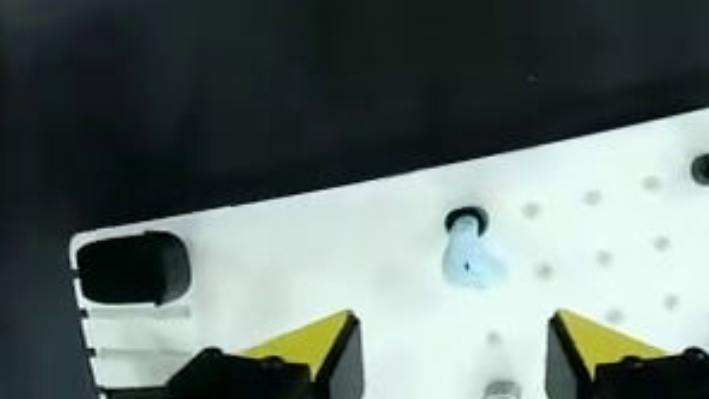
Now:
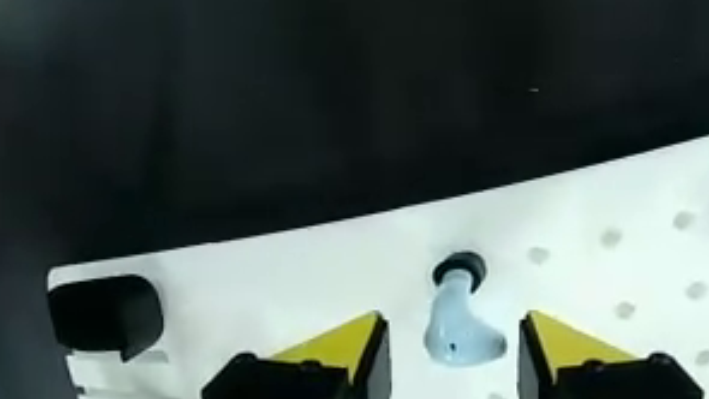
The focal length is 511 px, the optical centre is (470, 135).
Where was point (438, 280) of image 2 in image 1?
[449, 226]
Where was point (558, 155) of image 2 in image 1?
[547, 130]
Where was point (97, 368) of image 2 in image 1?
[114, 328]
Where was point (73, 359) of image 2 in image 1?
[88, 321]
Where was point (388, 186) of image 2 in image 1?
[403, 154]
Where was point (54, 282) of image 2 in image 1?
[79, 244]
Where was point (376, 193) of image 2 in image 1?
[393, 160]
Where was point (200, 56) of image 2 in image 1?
[237, 42]
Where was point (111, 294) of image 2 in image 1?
[145, 246]
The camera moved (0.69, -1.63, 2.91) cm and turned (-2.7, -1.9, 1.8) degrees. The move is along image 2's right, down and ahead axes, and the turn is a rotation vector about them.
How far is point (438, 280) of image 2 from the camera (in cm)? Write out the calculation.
Match in image 1: (449, 226)
Lens distortion: small
Without the rotation = (449, 226) rotated by (2.7, 1.9, -1.8) degrees = (469, 202)
Parallax in y = 202 − 280 = -78 px
Pixels from centre = 202 − 135 = 67 px
Depth = (focal length × move down − pixels from centre × move ahead) ÷ parallax = (511 × (-1.63) − 67 × 2.91) ÷ (-78) = (-832.93 − 194.97) ÷ (-78) = -1027.9 ÷ (-78) = 13.2 cm
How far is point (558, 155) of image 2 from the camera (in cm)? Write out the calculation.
Match in image 1: (547, 130)
Lens distortion: small
Without the rotation = (547, 130) rotated by (2.7, 1.9, -1.8) degrees = (564, 103)
Parallax in y = 103 − 155 = -52 px
Pixels from centre = 103 − 135 = -32 px
Depth = (focal length × move down − pixels from centre × move ahead) ÷ parallax = (511 × (-1.63) − (-32) × 2.91) ÷ (-52) = (-832.93 − (-93.12)) ÷ (-52) = -739.81 ÷ (-52) = 14.2 cm
